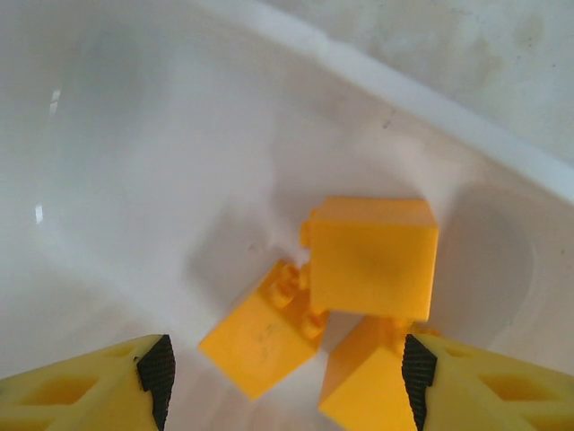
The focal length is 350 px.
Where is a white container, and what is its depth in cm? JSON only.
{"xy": [176, 132], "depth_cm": 15.0}
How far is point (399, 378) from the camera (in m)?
0.12
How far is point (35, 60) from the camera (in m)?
0.14
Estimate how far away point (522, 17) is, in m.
0.11
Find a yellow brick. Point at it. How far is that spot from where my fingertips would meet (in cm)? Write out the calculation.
Where the fingertips would meet: pixel (289, 352), depth ≈ 9.3 cm
Yellow brick: pixel (373, 246), depth ≈ 10.8 cm
Ahead = object depth − fingertip depth = 10.8 − 9.3 = 1.5 cm
Right of the fingertips ≈ 2.6 cm
Down from the fingertips ≈ -2.7 cm
Total distance = √(ahead² + right² + down²) = √(1.5² + 2.6² + (-2.7)²) = 4.0 cm
